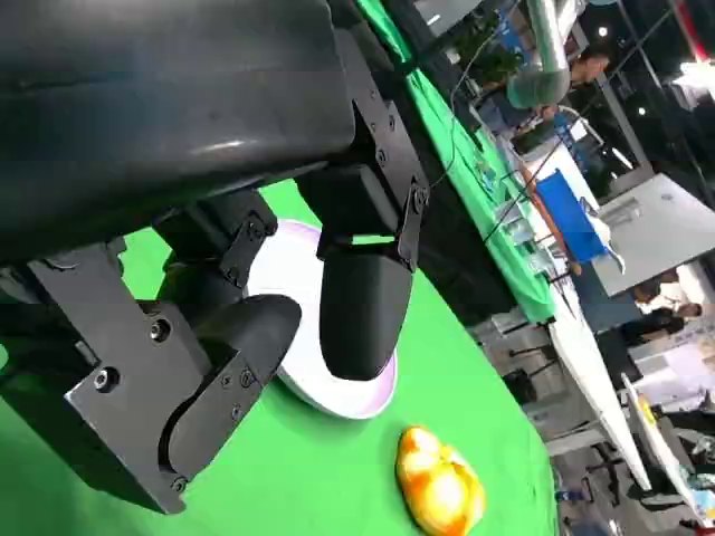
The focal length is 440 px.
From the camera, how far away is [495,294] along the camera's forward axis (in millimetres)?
1145

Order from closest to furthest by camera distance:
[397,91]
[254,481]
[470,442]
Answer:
[254,481] → [470,442] → [397,91]

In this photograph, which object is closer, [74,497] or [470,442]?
[74,497]

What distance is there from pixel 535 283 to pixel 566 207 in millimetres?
199

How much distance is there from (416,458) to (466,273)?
2.531 ft

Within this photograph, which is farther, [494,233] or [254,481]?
[494,233]

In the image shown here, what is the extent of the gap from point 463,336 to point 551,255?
19.10 inches

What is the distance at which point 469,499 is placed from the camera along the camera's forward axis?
1.331ft

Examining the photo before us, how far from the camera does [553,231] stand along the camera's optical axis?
1081mm

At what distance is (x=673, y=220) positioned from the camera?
4.425 ft

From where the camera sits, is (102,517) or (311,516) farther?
(311,516)

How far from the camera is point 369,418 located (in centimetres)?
38.5

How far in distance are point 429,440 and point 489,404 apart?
0.903ft

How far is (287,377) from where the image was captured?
331 mm

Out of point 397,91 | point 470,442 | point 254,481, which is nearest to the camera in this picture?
point 254,481

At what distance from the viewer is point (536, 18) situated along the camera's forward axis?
1.179 meters

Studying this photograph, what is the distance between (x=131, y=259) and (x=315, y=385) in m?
0.175

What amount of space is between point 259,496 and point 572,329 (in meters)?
1.334

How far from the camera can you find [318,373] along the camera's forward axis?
38.3cm

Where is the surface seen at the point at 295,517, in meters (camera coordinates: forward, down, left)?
(0.292, 0.167, 0.045)

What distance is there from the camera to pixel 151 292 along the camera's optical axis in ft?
0.938

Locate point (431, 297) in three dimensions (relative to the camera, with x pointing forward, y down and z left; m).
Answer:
(0.693, 0.044, -0.107)

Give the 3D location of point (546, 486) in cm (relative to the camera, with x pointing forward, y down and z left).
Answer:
(70.2, 35.1, -29.5)
